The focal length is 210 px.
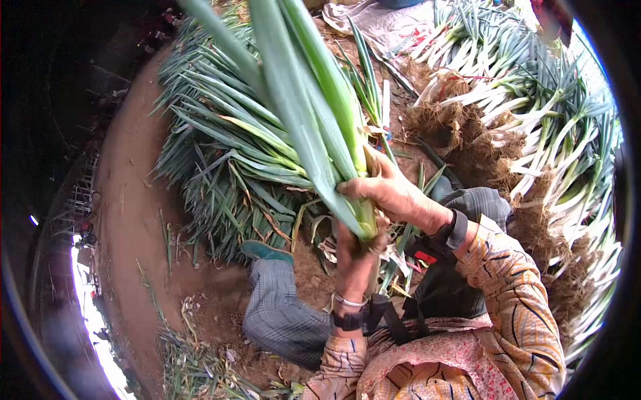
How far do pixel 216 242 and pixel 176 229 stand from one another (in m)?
0.511

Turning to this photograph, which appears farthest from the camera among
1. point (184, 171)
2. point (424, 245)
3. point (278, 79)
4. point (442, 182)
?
point (184, 171)

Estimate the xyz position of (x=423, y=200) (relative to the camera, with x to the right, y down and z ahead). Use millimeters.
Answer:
(130, 7, 225)

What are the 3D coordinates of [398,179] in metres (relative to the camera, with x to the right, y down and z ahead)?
(0.095, -0.018, 0.224)

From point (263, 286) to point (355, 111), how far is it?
0.639 m

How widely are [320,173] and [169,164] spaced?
1.016 m

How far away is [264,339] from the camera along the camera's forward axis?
0.380 meters

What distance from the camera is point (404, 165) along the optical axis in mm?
752

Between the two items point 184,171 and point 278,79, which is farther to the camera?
point 184,171

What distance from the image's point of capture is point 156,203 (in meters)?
1.435

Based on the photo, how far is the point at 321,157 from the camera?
0.683 ft

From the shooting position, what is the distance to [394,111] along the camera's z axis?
0.795m

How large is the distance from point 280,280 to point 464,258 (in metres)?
0.513

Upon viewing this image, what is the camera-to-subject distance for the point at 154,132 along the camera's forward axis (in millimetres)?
1599

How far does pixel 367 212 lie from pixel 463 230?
0.131 m

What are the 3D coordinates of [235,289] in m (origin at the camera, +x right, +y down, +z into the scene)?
(-0.446, 0.522, 0.983)

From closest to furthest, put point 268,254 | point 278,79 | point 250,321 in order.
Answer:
point 278,79 < point 250,321 < point 268,254

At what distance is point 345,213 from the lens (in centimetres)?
25.0

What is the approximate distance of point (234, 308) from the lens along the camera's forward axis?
95.3 cm

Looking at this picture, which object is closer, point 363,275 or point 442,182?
point 363,275

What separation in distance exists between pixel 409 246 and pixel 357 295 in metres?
0.110

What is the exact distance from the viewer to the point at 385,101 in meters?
0.808

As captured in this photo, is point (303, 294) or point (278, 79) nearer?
point (278, 79)
